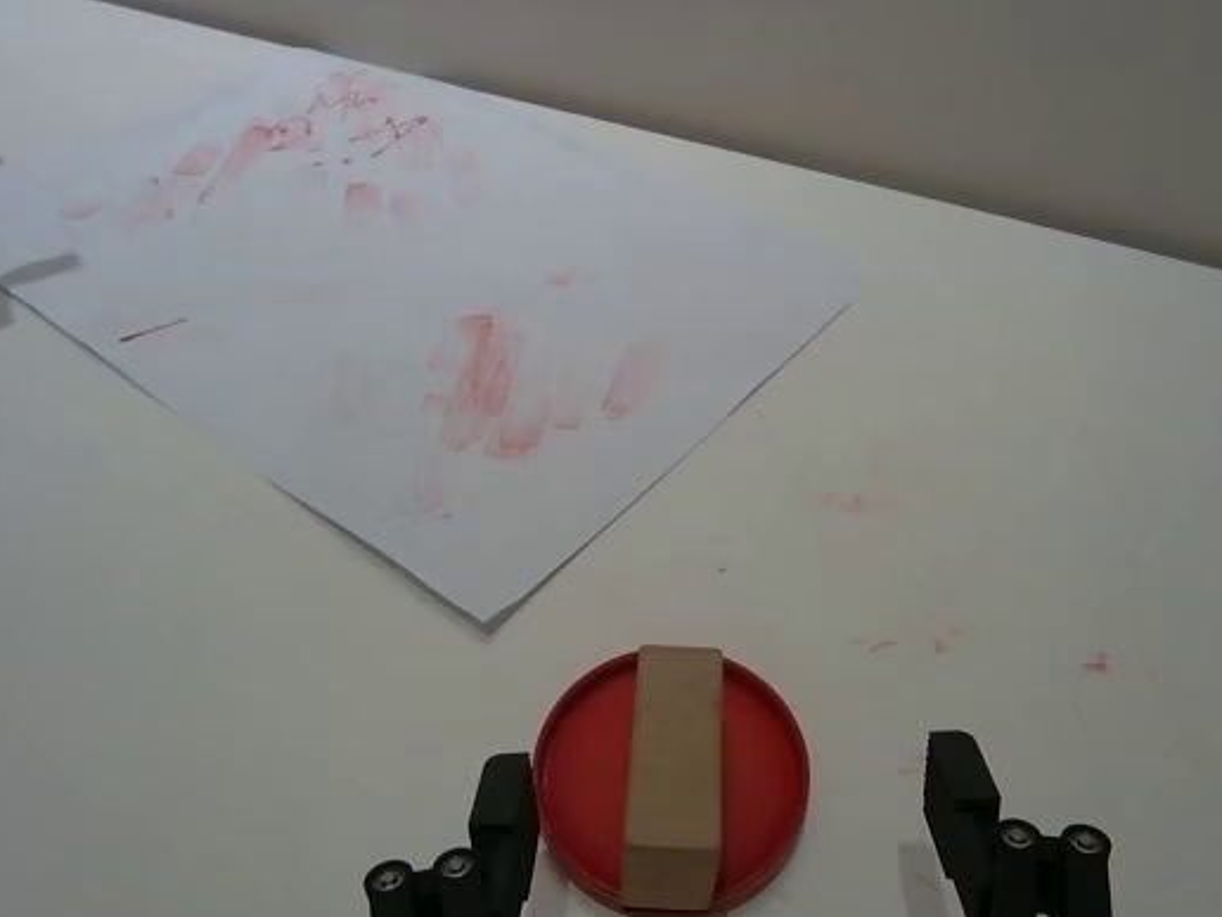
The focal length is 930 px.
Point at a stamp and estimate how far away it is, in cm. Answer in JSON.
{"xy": [671, 778], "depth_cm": 18.5}
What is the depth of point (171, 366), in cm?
29.2
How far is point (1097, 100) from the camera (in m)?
0.352
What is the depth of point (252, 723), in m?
0.224
